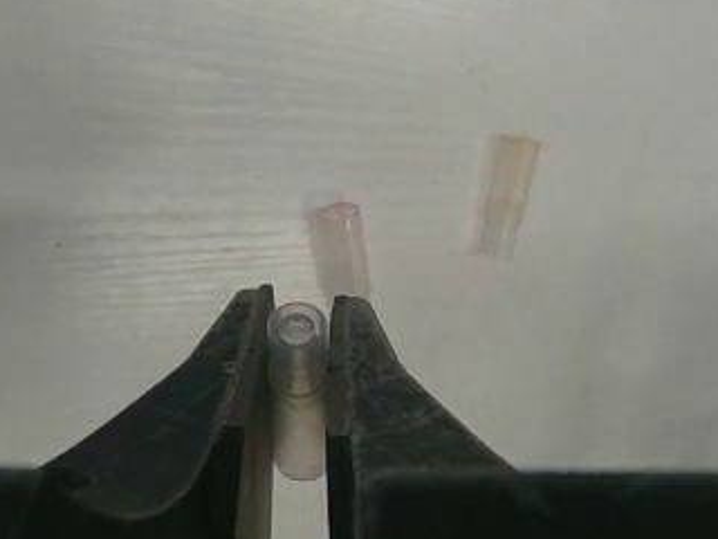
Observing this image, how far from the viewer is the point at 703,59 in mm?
254

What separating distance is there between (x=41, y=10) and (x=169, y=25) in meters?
0.026

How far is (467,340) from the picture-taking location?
0.246m

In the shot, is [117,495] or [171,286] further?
[171,286]

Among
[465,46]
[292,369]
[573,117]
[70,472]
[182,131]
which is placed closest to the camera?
[70,472]

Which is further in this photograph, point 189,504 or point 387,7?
point 387,7

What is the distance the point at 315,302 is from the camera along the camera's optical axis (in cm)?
21.8

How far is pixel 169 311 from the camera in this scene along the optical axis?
7.85 inches

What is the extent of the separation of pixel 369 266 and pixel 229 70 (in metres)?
0.062

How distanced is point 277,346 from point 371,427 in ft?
0.147

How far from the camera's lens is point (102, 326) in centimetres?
19.3

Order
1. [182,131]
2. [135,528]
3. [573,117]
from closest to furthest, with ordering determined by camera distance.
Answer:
[135,528]
[182,131]
[573,117]

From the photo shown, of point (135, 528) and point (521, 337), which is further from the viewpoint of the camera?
point (521, 337)

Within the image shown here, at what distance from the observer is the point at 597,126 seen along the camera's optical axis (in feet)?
0.797

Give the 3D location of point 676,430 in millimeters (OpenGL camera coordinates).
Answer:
(109, -55, -306)

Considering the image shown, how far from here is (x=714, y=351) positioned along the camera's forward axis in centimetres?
30.2

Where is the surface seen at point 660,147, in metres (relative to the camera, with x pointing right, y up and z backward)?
(0.088, 0.036, -0.257)

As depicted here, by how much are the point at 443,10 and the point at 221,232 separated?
0.245ft

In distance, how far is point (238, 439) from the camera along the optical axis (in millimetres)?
94

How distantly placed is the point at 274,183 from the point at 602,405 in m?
0.141

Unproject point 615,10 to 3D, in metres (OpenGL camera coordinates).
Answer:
(0.069, 0.069, -0.232)

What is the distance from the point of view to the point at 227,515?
3.47 inches

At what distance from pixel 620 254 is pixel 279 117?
0.121 m
